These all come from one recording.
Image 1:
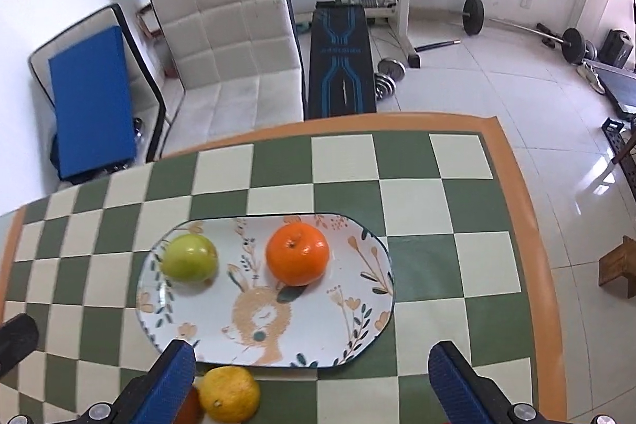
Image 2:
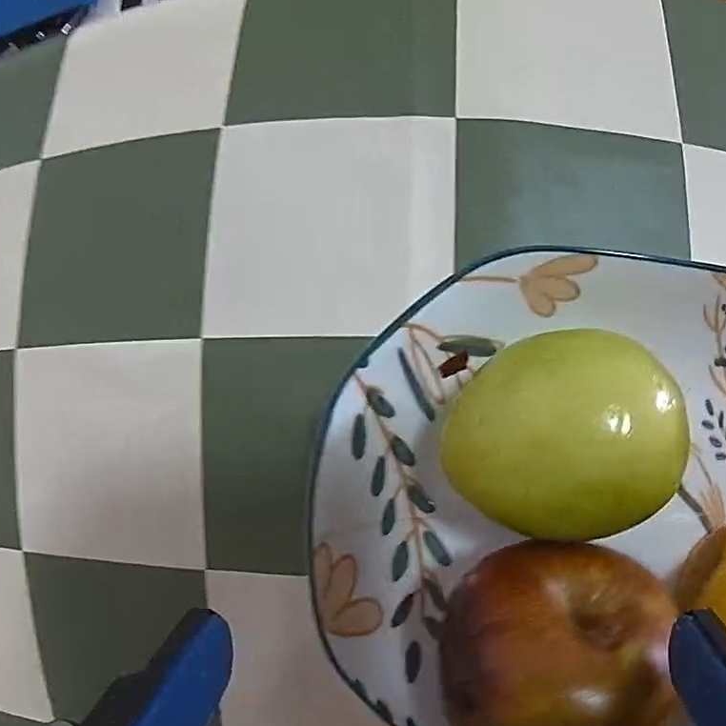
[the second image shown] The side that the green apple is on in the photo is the right.
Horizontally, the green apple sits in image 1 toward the left.
